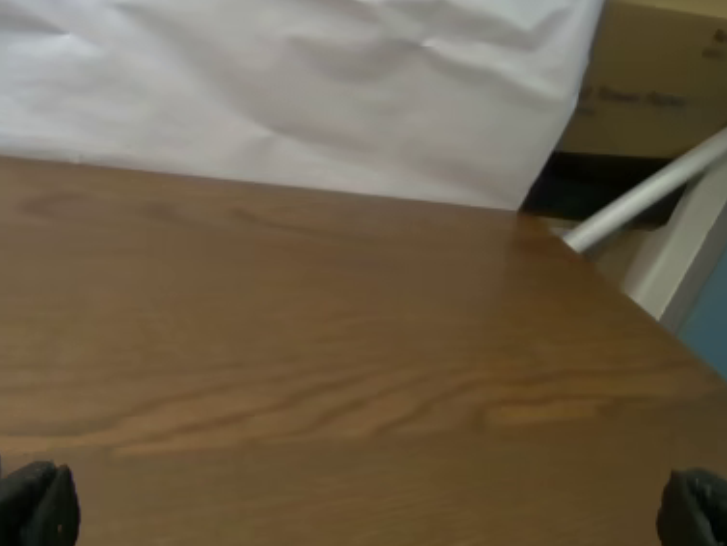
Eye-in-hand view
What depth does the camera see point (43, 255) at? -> 440 mm
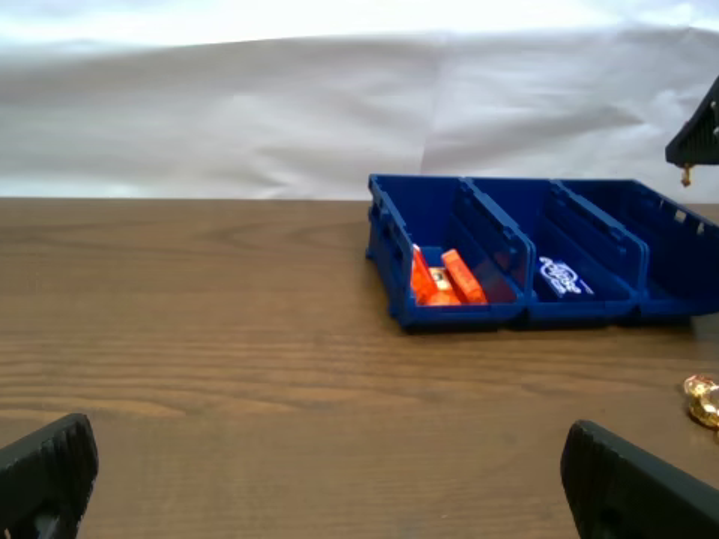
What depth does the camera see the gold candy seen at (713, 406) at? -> 357 mm
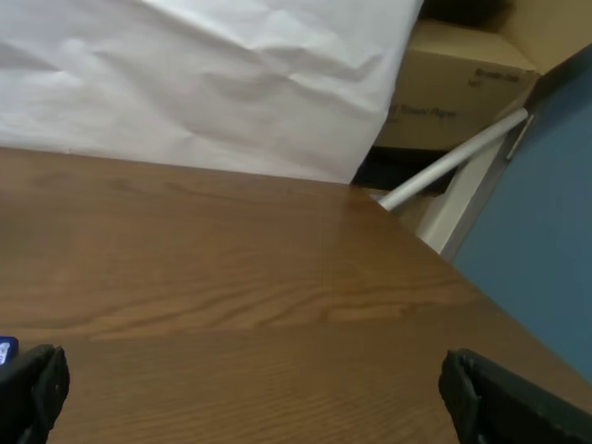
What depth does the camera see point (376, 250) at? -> 583 mm
